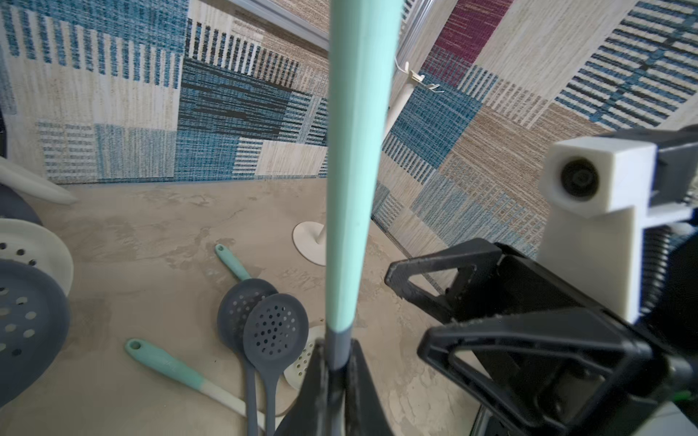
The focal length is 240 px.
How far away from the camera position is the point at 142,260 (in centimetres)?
40.3

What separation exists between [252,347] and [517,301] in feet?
1.14

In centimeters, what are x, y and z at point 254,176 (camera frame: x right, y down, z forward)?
(-25.0, -10.0, 73.3)

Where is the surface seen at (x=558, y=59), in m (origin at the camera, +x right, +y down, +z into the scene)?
(0.465, -0.299, 0.512)

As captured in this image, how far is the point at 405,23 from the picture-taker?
2.300 feet

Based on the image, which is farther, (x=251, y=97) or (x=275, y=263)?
(x=251, y=97)

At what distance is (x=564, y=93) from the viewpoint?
0.51 metres

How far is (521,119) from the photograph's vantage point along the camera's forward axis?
57.0 centimetres

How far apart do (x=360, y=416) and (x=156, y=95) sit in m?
0.60

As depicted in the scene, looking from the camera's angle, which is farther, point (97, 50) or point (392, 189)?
point (392, 189)

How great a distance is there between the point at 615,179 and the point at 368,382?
0.444ft

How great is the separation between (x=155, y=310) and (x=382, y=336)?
1.329 feet

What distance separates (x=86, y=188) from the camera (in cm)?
45.3

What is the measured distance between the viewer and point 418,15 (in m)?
0.69

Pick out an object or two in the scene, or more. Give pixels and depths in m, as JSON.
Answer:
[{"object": "mint handle", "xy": [358, 151], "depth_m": 0.045}]

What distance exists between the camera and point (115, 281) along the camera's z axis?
365mm

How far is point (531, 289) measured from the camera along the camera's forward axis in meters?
0.14

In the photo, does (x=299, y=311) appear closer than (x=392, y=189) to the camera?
Yes
